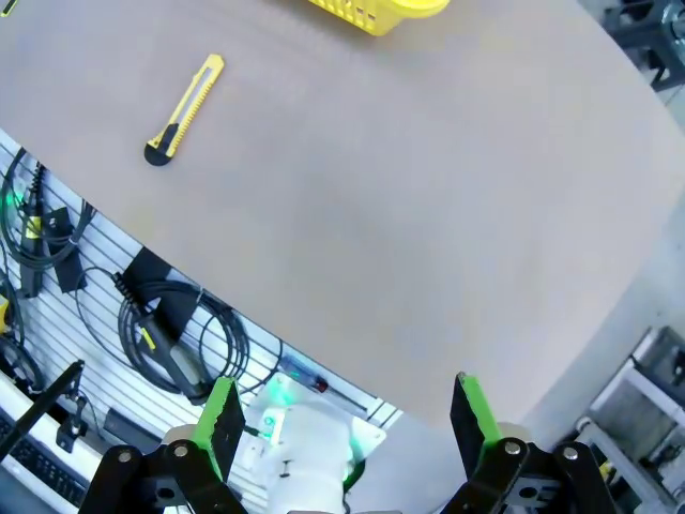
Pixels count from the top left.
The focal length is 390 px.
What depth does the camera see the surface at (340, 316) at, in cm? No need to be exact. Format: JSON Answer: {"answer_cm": 47}
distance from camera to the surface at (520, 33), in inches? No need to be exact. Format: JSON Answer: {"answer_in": 15}
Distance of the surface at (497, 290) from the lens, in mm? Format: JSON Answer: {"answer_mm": 461}
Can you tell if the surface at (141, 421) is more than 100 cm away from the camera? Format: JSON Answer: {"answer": false}
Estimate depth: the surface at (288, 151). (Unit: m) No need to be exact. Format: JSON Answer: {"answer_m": 0.41}
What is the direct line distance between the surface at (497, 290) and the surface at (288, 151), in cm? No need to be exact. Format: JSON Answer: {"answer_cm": 30}
